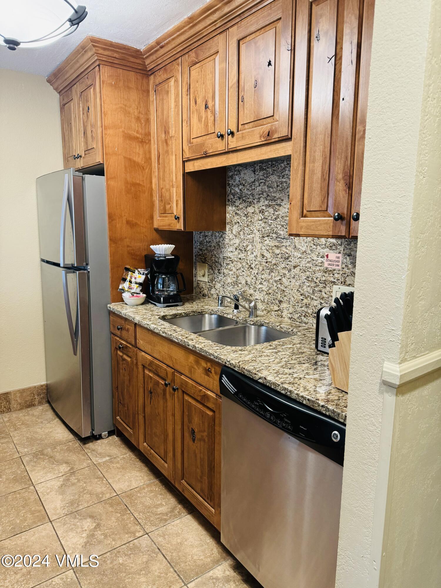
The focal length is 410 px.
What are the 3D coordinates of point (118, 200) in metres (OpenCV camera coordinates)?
(-0.65, -0.59, 2.64)

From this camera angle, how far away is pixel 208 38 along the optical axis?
2062 mm

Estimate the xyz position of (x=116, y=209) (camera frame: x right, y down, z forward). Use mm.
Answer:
(-662, -542, 2641)

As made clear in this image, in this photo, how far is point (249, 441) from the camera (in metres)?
1.55

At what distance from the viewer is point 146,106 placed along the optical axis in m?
2.67

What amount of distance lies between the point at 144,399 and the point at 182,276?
81cm

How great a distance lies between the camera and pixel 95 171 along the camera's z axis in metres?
3.01

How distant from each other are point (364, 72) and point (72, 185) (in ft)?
5.83

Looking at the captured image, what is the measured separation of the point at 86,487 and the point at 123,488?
21 cm

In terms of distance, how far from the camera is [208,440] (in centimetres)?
184

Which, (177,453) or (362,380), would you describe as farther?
(177,453)

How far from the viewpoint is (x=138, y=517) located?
206 centimetres

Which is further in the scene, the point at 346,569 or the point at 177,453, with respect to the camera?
the point at 177,453

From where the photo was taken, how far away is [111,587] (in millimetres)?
1663

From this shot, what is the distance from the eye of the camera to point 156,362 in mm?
2229

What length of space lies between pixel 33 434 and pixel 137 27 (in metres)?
2.66

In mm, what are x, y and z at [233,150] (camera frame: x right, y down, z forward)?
(61, -687, 1975)

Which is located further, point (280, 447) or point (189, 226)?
point (189, 226)

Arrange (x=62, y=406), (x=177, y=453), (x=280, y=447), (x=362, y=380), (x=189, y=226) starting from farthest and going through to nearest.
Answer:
(x=62, y=406) → (x=189, y=226) → (x=177, y=453) → (x=280, y=447) → (x=362, y=380)

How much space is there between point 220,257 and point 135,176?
2.51ft

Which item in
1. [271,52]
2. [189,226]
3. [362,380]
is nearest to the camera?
[362,380]

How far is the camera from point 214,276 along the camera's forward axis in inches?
111

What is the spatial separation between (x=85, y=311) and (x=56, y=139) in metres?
1.52
